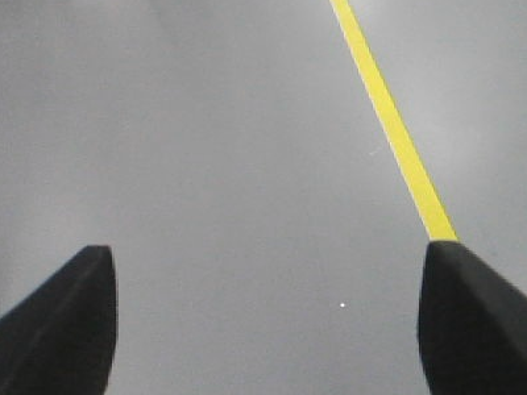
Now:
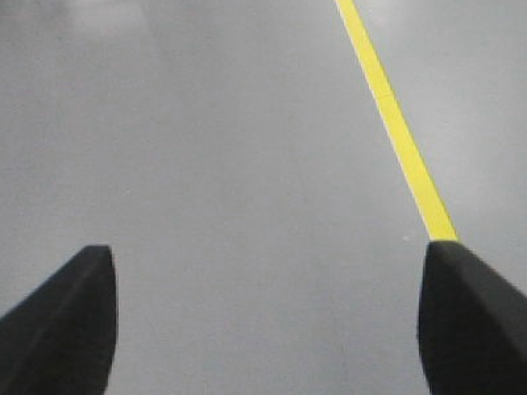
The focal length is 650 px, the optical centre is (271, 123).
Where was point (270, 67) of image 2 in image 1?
[255, 21]
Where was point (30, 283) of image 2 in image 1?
[44, 199]
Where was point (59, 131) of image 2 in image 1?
[65, 78]
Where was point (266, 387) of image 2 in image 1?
[251, 269]
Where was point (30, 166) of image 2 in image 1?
[40, 108]
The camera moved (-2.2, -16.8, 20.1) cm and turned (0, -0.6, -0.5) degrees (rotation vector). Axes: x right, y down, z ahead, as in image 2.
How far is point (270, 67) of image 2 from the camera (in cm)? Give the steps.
Match in image 1: (255, 21)
Lens distortion: small
With the camera's turn undone = (255, 21) rotated by (0, 0.6, 0.5) degrees = (263, 21)
Shift in y = 21 − 67 = -46 px
Pixels from centre = 21 − 123 = -102 px
Depth = (focal length × move down − pixels from centre × move ahead) ÷ shift = (650 × (-16.8) − (-102) × 20.1) ÷ (-46) = (-10920 − (-2050.2)) ÷ (-46) = -8869.8 ÷ (-46) = 192.8 cm
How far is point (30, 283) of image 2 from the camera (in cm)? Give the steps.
Match in image 1: (44, 199)
Lens distortion: small
With the camera's turn undone = (44, 199) rotated by (0, 0.6, 0.5) degrees = (51, 197)
Shift in y = 197 − 283 = -86 px
Pixels from centre = 197 − 123 = 74 px
Depth = (focal length × move down − pixels from centre × move ahead) ÷ shift = (650 × (-16.8) − 74 × 20.1) ÷ (-86) = (-10920 − 1487.4) ÷ (-86) = -12407.4 ÷ (-86) = 144.3 cm
